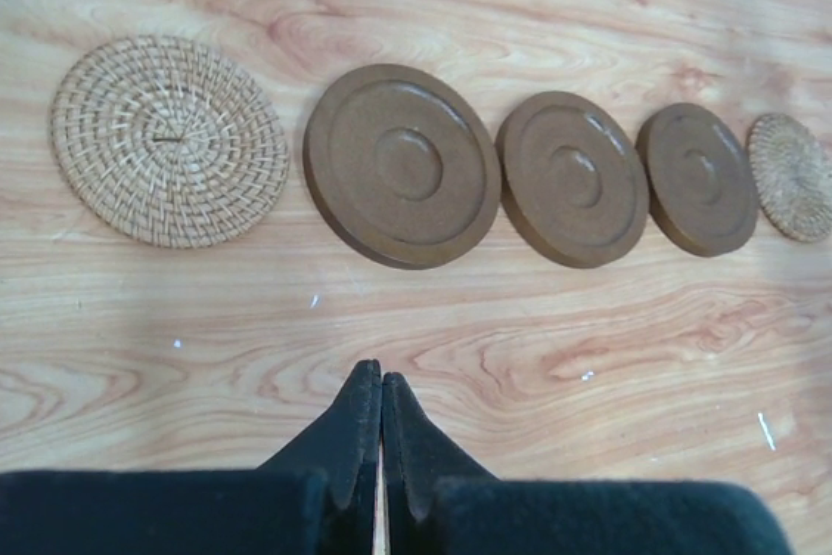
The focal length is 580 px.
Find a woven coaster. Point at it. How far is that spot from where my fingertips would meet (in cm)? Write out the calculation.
Where the fingertips would meet: pixel (380, 381), depth ≈ 14.9 cm
Woven coaster: pixel (170, 142), depth ≈ 25.4 cm
Forward = object depth − fingertip depth = 25.4 − 14.9 = 10.5 cm
Right of the fingertips ≈ -9.4 cm
Down from the fingertips ≈ -9.2 cm
Total distance = √(forward² + right² + down²) = √(10.5² + (-9.4)² + (-9.2)²) = 16.8 cm
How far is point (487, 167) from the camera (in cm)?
31.5
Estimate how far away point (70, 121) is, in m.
0.240
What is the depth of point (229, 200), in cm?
25.9
